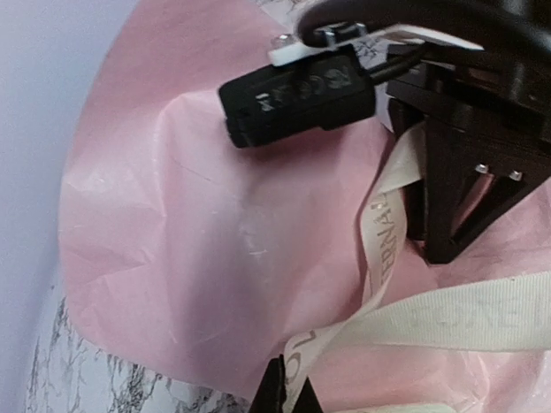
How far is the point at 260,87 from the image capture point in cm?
8.6

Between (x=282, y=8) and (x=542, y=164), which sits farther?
(x=282, y=8)

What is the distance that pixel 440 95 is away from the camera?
0.089 m

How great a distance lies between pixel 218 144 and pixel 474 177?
108 millimetres

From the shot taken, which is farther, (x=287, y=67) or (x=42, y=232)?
(x=42, y=232)

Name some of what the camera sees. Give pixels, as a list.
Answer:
- cream ribbon [437, 319]

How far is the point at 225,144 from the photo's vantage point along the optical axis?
0.414ft

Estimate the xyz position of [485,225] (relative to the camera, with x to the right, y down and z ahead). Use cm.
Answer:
(9.6, 0.8, 11.3)

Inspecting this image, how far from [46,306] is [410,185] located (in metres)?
0.583

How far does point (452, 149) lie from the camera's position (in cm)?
8.8

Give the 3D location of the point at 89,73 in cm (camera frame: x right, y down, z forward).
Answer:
(-31.8, -22.8, 41.0)

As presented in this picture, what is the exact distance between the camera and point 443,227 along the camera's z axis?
0.116 metres

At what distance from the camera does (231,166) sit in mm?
127

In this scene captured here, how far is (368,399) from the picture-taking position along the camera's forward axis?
0.117m

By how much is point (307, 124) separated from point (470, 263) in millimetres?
119

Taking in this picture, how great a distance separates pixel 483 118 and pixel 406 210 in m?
0.068

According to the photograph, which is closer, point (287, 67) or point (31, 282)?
point (287, 67)

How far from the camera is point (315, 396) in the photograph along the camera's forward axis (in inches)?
2.59
